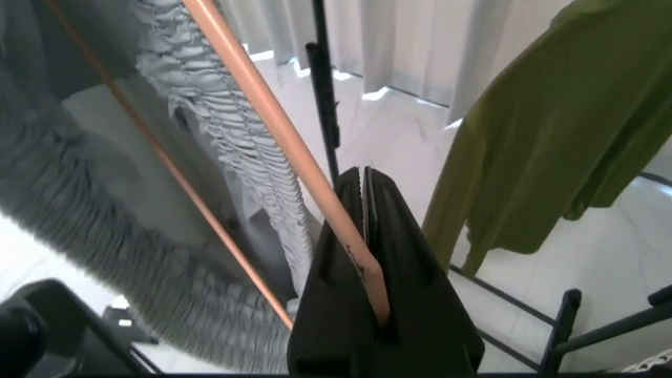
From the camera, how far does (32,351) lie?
1.195ft

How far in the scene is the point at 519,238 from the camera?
670 mm

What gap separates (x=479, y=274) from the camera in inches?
43.53

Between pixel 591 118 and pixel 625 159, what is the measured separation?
0.206 meters

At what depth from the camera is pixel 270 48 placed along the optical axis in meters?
1.797

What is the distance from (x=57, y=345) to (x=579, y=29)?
2.149 ft

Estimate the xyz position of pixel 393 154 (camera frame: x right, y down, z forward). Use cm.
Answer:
(24.9, -14.7, 141.8)

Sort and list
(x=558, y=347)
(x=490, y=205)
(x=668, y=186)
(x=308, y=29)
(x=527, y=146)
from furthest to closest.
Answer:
(x=308, y=29), (x=668, y=186), (x=558, y=347), (x=490, y=205), (x=527, y=146)

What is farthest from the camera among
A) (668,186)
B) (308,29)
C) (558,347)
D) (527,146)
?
(308,29)

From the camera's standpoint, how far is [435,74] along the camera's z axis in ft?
4.650

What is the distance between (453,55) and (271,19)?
875 millimetres

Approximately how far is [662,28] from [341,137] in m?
1.181

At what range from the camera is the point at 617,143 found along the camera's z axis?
54.9 cm

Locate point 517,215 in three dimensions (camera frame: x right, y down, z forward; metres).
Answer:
(0.336, 0.047, 0.616)

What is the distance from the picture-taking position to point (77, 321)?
388mm

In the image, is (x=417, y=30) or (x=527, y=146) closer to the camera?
(x=527, y=146)

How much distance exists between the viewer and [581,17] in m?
0.336

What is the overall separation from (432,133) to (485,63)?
341 millimetres

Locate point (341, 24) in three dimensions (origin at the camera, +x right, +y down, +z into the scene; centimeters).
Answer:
(3.6, -72.2, 147.1)

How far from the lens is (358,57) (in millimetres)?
1561

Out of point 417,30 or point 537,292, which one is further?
point 417,30

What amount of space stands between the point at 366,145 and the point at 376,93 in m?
0.309

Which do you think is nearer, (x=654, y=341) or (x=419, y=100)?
(x=654, y=341)
